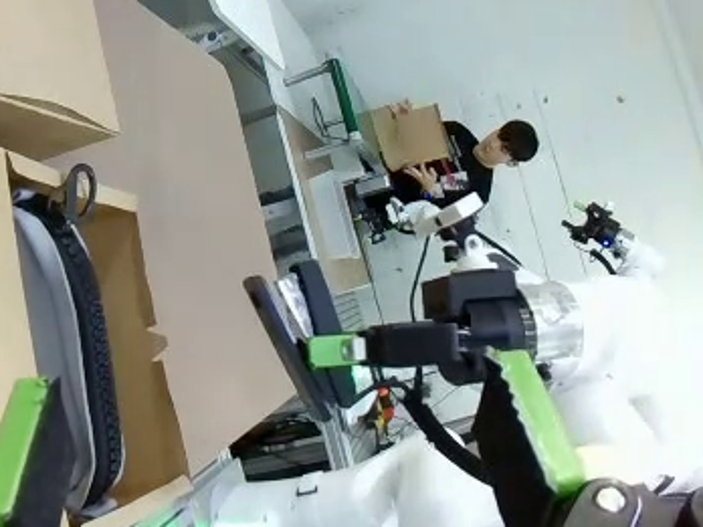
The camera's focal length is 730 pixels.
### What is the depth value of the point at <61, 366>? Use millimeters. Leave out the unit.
427

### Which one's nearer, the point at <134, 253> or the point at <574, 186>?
point at <134, 253>

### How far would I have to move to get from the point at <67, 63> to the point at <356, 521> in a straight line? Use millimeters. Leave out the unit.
807

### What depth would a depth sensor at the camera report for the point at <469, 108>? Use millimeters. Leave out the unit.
3736

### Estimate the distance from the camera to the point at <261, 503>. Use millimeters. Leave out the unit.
1066

